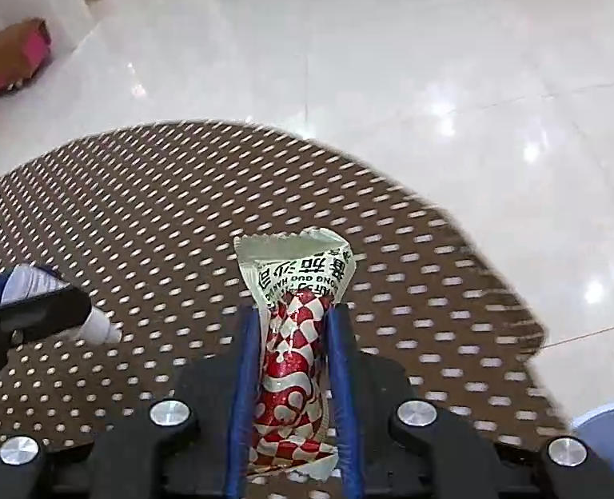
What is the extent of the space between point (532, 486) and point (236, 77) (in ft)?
6.42

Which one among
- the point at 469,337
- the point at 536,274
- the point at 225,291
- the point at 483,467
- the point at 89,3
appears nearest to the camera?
the point at 483,467

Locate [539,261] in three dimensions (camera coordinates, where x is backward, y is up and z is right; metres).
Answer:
(-0.994, -0.035, 0.502)

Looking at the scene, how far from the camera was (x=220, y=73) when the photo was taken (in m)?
1.92

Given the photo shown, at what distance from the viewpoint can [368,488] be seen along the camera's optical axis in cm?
7.1

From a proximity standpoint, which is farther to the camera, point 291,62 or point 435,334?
point 291,62

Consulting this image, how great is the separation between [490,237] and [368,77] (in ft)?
2.64

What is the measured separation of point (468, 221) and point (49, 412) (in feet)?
3.43

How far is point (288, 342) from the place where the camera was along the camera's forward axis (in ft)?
0.39

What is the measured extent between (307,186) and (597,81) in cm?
147.3

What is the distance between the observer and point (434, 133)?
1.34 m

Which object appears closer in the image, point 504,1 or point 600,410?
point 600,410

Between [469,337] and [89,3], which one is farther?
[89,3]

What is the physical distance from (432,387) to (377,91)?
4.877 ft

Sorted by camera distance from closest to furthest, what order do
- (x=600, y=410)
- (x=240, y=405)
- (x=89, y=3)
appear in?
1. (x=240, y=405)
2. (x=600, y=410)
3. (x=89, y=3)

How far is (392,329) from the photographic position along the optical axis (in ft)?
0.67

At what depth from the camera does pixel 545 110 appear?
1285mm

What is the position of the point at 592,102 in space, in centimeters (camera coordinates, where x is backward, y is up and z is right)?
(-125.6, 41.5, 85.8)

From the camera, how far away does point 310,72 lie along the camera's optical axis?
173.5 cm

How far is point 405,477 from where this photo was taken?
73 millimetres

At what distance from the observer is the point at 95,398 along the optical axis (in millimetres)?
212

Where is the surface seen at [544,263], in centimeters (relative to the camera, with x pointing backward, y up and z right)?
(-98.7, -3.9, 51.3)

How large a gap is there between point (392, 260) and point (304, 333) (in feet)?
0.38
